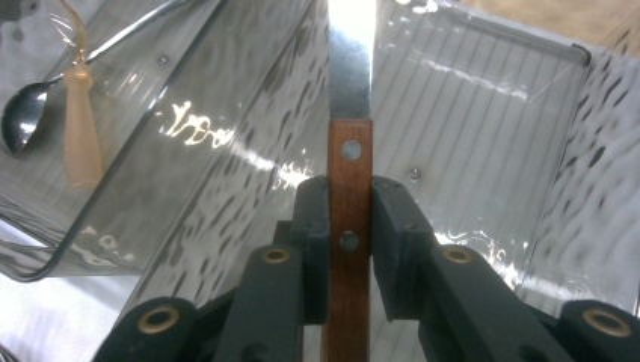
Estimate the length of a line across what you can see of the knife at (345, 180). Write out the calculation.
Actual span: about 1.1 cm
Opposite edges: (330, 180), (371, 181)
Apparent span = sqrt((371 - 330)^2 + (181 - 180)^2) = 41 px
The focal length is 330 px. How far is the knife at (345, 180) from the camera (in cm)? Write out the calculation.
Depth = focal length * actual span / apparent span = 330 * 1.1 / 41 = 8.9 cm
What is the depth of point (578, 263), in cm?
14.1
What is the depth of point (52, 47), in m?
0.228
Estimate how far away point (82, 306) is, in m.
0.189
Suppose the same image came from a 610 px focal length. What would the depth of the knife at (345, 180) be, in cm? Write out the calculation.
Depth = focal length * actual span / apparent span = 610 * 1.1 / 41 = 16.4 cm
